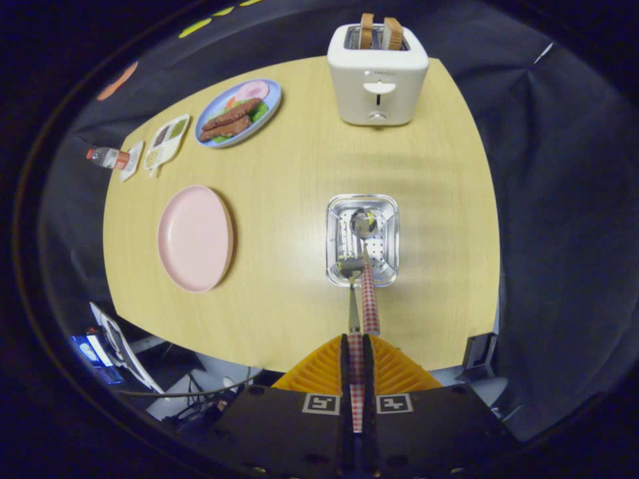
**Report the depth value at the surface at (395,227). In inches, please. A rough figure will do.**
11 inches.

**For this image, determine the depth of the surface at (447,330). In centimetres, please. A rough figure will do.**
27 centimetres.

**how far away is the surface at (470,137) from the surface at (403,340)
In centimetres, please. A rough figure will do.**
43 centimetres.

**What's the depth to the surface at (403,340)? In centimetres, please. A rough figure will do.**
29 centimetres.

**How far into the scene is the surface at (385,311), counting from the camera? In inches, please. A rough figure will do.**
12 inches.

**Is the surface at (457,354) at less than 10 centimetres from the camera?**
No.

